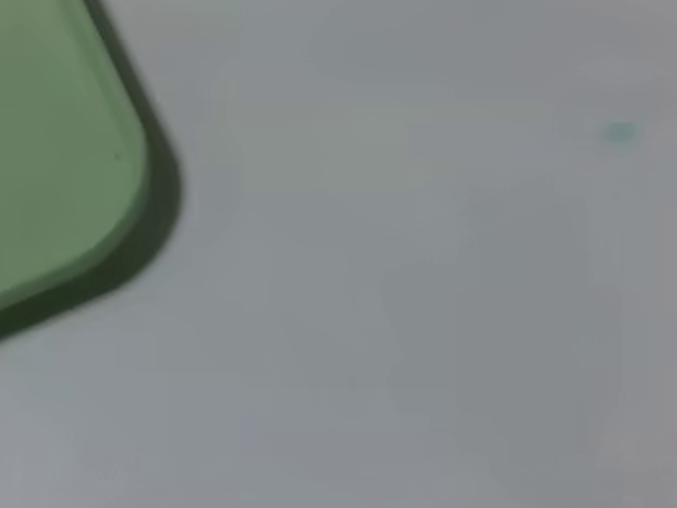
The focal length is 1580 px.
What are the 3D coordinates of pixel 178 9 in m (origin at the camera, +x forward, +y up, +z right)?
(0.452, 0.070, -0.046)

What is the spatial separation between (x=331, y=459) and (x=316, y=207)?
0.071 m

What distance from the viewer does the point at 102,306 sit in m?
0.406

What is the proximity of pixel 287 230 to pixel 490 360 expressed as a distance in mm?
64

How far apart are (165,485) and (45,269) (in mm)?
67

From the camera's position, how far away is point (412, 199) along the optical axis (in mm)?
413

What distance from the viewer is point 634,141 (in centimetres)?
41.5

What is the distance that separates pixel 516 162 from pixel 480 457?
8.3 centimetres

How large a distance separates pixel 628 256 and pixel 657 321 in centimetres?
1.9

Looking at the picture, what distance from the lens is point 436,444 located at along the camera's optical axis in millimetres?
379

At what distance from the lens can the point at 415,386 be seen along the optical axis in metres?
0.387

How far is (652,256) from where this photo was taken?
39.9 centimetres

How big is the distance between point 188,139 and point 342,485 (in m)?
0.109

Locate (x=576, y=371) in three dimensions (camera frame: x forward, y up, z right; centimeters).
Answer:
(38.5, -2.8, 5.7)

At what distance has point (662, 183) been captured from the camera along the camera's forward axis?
1.341 feet

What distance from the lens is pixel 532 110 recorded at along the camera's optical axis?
423mm

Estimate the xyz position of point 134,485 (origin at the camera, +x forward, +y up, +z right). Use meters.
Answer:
(0.381, -0.056, -0.049)

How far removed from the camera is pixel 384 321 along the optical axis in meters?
0.397
